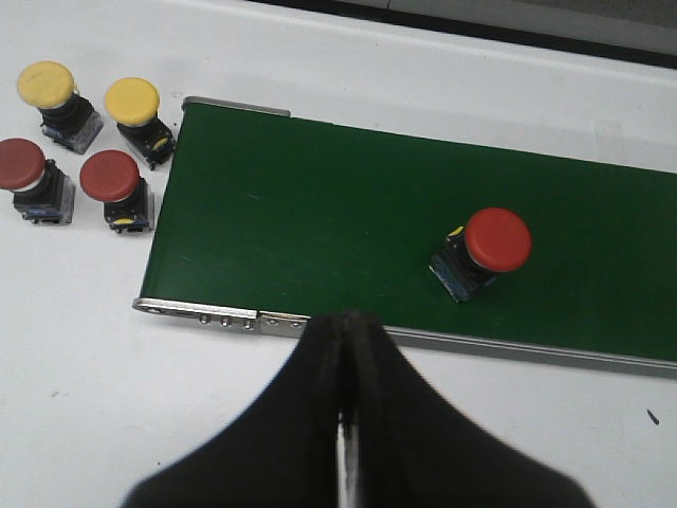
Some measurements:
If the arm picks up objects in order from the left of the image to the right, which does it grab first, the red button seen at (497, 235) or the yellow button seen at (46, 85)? the yellow button
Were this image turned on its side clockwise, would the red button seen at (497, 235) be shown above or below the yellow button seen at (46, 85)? below
